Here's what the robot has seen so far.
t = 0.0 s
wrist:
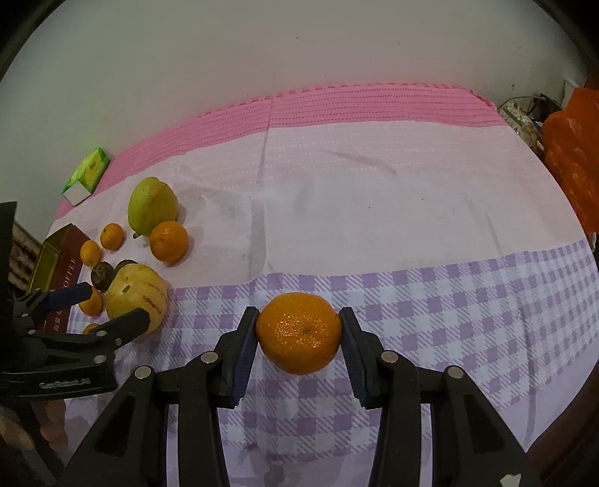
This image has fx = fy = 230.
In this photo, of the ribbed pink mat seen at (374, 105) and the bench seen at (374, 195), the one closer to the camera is the bench.
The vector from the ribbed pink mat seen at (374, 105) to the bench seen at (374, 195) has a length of 22.4 centimetres.
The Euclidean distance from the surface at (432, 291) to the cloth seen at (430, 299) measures 0.7 centimetres.
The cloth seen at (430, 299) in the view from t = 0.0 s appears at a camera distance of 15.6 centimetres.
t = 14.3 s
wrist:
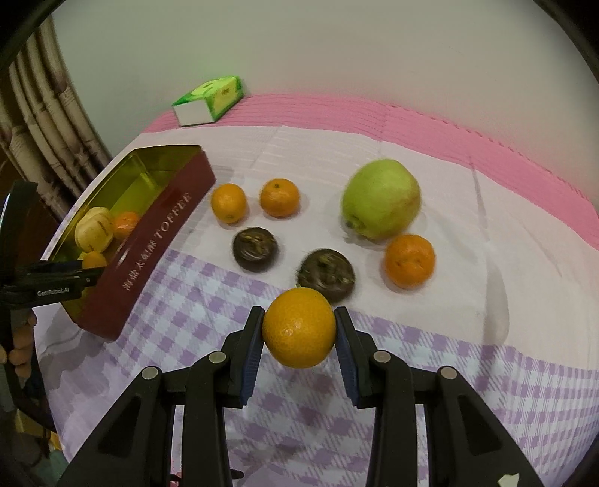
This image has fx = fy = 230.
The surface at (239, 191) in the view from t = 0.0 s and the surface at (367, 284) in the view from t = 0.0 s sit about 17.0 centimetres from each other.
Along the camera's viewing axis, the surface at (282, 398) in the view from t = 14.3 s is 13.7 centimetres out.
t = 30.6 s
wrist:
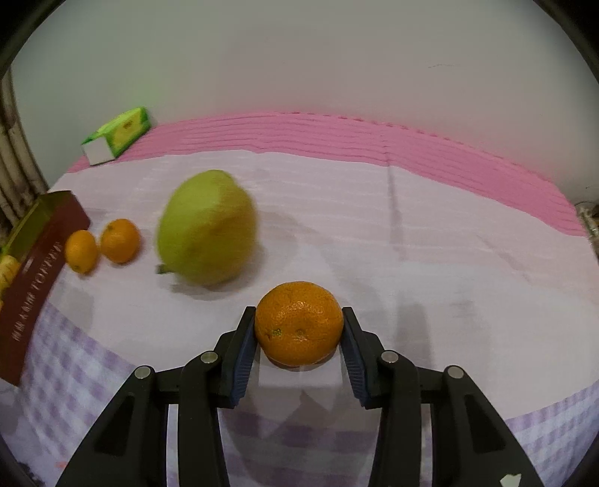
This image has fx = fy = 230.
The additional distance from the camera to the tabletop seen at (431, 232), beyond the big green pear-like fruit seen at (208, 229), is 6.2 centimetres.
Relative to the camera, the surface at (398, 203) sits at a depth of 19.0 centimetres.
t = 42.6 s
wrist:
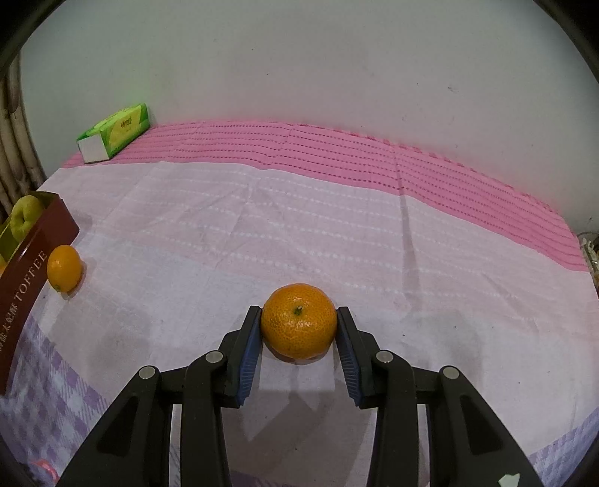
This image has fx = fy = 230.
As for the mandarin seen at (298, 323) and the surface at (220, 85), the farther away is the surface at (220, 85).
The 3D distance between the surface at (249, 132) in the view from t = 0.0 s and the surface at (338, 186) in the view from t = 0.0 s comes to 18.9 centimetres.
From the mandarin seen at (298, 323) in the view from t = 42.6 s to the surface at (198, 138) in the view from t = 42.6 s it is 31.9 centimetres.
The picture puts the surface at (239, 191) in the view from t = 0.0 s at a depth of 24.7 centimetres.
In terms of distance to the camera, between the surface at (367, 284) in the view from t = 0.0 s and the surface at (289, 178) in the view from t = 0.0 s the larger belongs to the surface at (289, 178) in the view from t = 0.0 s.
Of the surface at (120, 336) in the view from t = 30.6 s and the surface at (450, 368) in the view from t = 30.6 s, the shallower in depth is the surface at (450, 368) in the view from t = 30.6 s.
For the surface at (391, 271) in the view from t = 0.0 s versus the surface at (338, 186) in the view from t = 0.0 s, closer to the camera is the surface at (391, 271) in the view from t = 0.0 s.
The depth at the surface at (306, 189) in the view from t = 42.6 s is 21.0 centimetres.
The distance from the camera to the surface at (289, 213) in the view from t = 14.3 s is 21.4 centimetres.
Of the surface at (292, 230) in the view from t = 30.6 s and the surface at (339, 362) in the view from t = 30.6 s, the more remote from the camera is the surface at (292, 230) in the view from t = 30.6 s.
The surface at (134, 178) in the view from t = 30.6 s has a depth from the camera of 23.9 centimetres.
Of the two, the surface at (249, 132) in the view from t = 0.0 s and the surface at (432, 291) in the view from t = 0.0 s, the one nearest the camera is the surface at (432, 291) in the view from t = 0.0 s.
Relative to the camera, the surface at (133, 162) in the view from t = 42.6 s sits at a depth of 25.7 centimetres.
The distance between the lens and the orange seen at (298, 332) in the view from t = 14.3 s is 9.5 centimetres.
